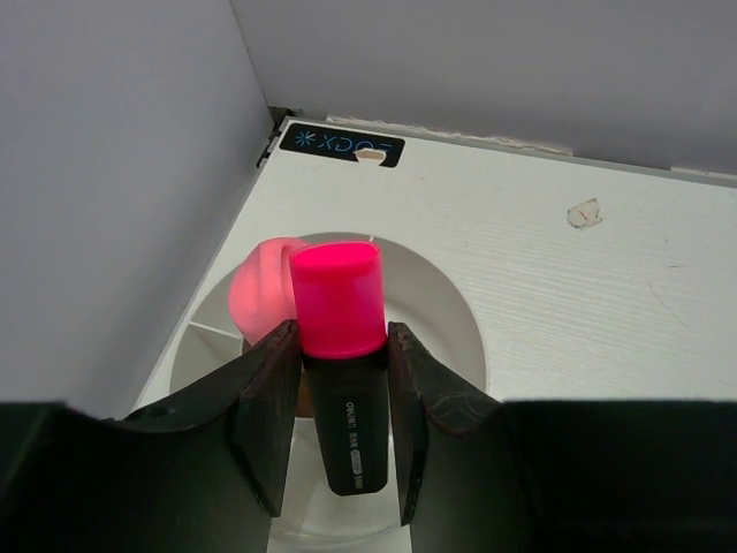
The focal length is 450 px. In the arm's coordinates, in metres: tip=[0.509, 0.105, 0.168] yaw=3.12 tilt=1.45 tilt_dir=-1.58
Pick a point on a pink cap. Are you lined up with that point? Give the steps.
Pink cap: pixel (337, 305)
Where the gripper would land if lowered vertically: (343, 331)
Offset right in the picture ≈ 0.001 m
Offset up in the picture ≈ -0.003 m
Picture right, in the arm's axes = (cos(yaw), sin(yaw)) = (cos(3.12), sin(3.12)) = (-1.000, 0.022)
Picture up, in the arm's axes = (-sin(yaw), cos(yaw)) = (-0.022, -1.000)
Move = offset right * picture right + offset up * picture up = 0.001 * (-1.000, 0.022) + (-0.003) * (-0.022, -1.000) = (-0.001, 0.003) m
Goal = tip + move = (0.509, 0.105) + (-0.001, 0.003) = (0.508, 0.108) m
Length of the move = sqrt((-0.001)^2 + 0.003^2) = 0.003 m
Lined up (within 0.02 m)? 0.003 < 0.02, so yes
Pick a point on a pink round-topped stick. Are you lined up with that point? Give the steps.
Pink round-topped stick: pixel (263, 288)
Where the gripper would land if lowered vertically: (343, 331)
Offset right in the picture ≈ -0.026 m
Offset up in the picture ≈ 0.011 m
Picture right, in the arm's axes = (cos(yaw), sin(yaw)) = (cos(3.12), sin(3.12)) = (-1.000, 0.022)
Picture up, in the arm's axes = (-sin(yaw), cos(yaw)) = (-0.022, -1.000)
Move = offset right * picture right + offset up * picture up = -0.026 * (-1.000, 0.022) + 0.011 * (-0.022, -1.000) = (0.026, -0.012) m
Goal = tip + move = (0.509, 0.105) + (0.026, -0.012) = (0.535, 0.093) m
Length of the move = sqrt(0.026^2 + (-0.012)^2) = 0.029 m
Lined up (within 0.02 m)? 0.029 >= 0.02, so no
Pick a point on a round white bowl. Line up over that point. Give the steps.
Round white bowl: pixel (451, 317)
Where the gripper would land if lowered vertically: (343, 331)
Offset right in the picture ≈ 0.046 m
Offset up in the picture ≈ 0.043 m
Picture right, in the arm's axes = (cos(yaw), sin(yaw)) = (cos(3.12), sin(3.12)) = (-1.000, 0.022)
Picture up, in the arm's axes = (-sin(yaw), cos(yaw)) = (-0.022, -1.000)
Move = offset right * picture right + offset up * picture up = 0.046 * (-1.000, 0.022) + 0.043 * (-0.022, -1.000) = (-0.047, -0.042) m
Goal = tip + move = (0.509, 0.105) + (-0.047, -0.042) = (0.462, 0.063) m
Length of the move = sqrt((-0.047)^2 + (-0.042)^2) = 0.063 m
Lined up before moving (within 0.02 m)? 0.063 >= 0.02, so no
